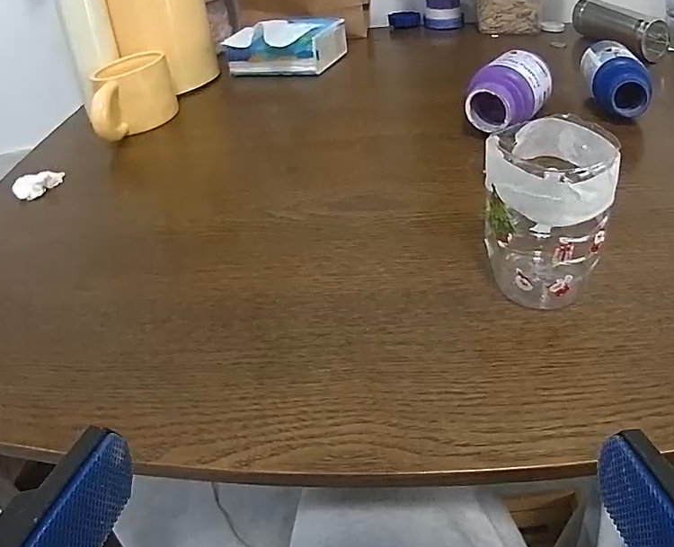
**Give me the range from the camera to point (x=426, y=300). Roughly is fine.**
It's about 31 centimeters away.

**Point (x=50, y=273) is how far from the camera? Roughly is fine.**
It's about 39 centimeters away.

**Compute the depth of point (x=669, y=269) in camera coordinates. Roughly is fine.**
Roughly 30 centimeters.

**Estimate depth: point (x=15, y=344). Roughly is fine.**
Roughly 33 centimeters from the viewpoint.

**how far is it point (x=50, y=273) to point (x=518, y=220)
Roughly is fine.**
~34 centimeters

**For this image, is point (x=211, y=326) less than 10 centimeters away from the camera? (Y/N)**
N

